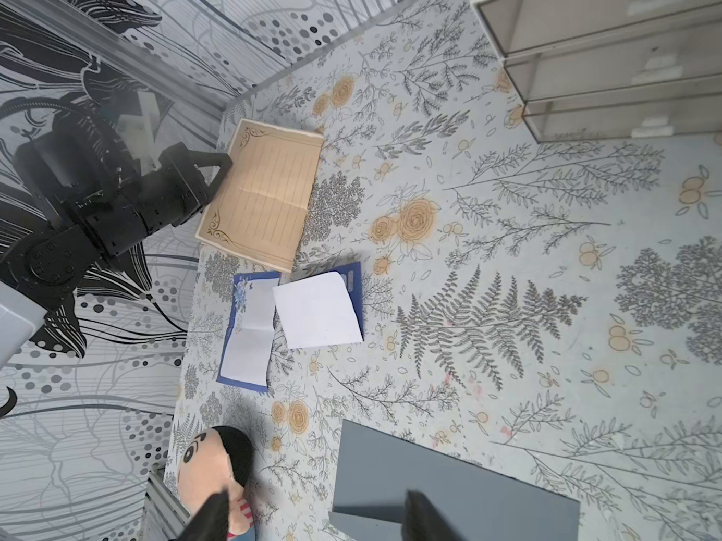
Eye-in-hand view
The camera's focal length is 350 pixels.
- Which direction and how far sideways to align the fingertips with the dark grey envelope at (516, 521)? A rough figure will do.
- 15 centimetres to the right
- How far must you still advance to be level with the dark grey envelope at (516, 521)? A rough figure will do.
- 11 centimetres
